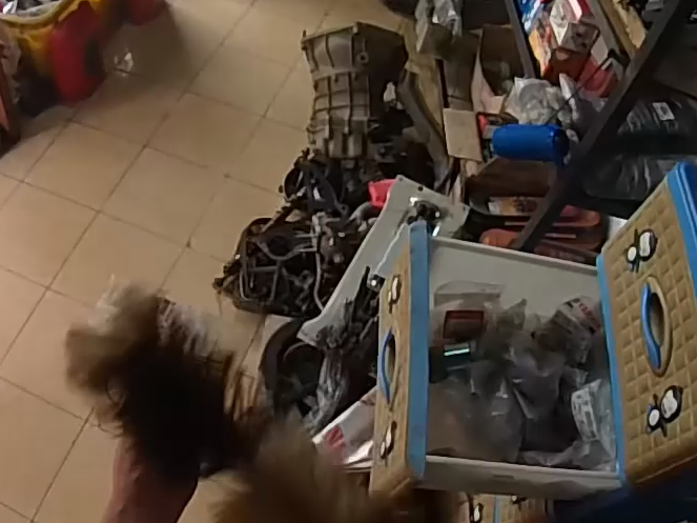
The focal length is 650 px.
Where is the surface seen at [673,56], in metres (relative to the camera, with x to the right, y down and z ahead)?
(0.580, -0.363, 0.994)

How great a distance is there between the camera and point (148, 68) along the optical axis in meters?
2.641

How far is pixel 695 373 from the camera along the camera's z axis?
725 mm

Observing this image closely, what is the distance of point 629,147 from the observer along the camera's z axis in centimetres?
135.2

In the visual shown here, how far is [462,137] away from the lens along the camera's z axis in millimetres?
1952

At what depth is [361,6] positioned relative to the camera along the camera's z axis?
287.7cm

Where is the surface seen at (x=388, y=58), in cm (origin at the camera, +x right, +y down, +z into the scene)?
(15.6, -71.8, 221.6)

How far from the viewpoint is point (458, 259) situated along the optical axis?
108.1 cm

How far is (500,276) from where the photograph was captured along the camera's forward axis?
1.094 meters

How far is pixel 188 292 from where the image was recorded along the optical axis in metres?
1.843

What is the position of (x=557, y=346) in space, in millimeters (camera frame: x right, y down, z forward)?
(373, 142, 1098)

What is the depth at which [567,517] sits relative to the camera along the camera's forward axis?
3.355ft
